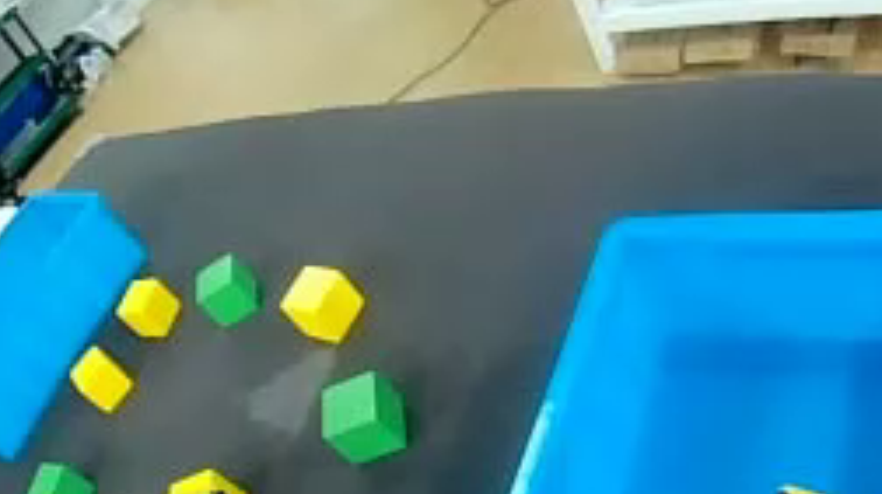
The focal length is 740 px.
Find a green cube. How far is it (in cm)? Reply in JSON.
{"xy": [369, 425], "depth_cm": 33.3}
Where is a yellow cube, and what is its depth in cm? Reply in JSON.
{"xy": [320, 303], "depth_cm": 40.6}
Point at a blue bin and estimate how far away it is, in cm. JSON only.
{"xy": [1, 345], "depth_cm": 45.1}
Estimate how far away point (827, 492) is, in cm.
25.3
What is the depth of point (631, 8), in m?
1.612
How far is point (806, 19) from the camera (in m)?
1.533
